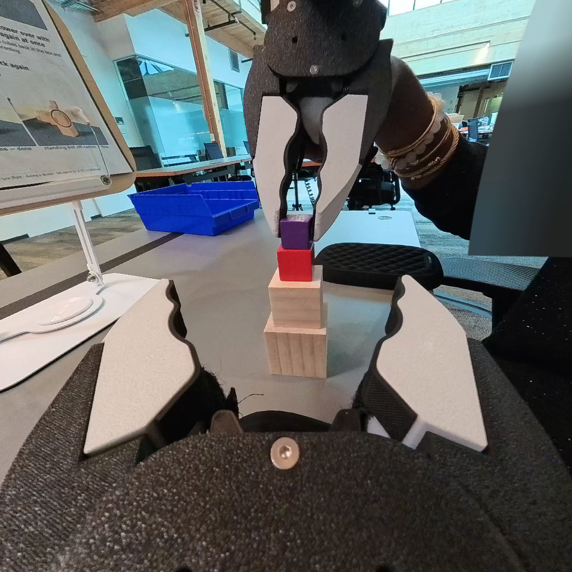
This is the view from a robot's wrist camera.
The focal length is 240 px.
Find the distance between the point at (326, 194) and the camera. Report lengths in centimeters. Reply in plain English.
Roughly 15.7 cm from the viewpoint.
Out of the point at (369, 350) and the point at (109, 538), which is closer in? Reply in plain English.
The point at (109, 538), I think.
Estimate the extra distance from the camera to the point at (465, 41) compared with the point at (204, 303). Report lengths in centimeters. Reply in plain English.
Something like 459.0 cm.
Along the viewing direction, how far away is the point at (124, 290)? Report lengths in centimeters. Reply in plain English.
Somewhere near 38.1 cm.
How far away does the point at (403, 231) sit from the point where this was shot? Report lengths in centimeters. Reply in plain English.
Around 52.0 cm.
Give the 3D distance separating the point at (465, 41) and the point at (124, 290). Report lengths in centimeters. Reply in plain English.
It comes to 783.0 cm.
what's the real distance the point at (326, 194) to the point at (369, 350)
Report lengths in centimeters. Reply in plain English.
Roughly 15.6 cm.
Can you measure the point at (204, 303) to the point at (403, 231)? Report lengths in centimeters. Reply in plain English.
It's about 43.6 cm.
